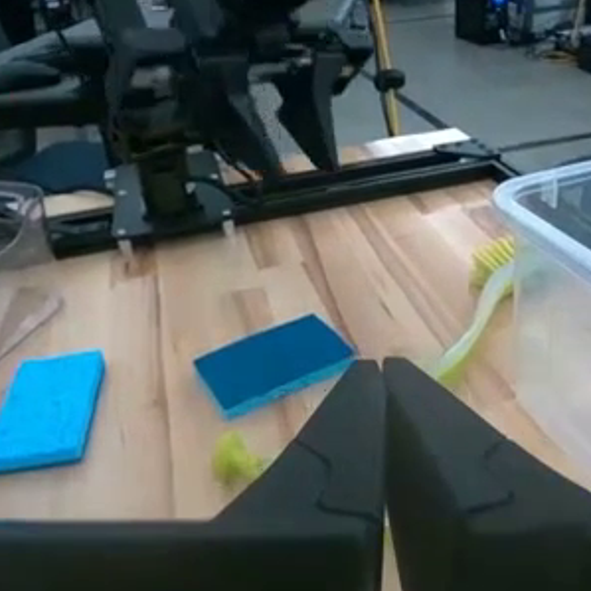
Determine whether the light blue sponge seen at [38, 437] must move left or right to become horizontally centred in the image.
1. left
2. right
2
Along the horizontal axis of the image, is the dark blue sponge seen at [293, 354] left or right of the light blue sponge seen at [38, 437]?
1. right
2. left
1
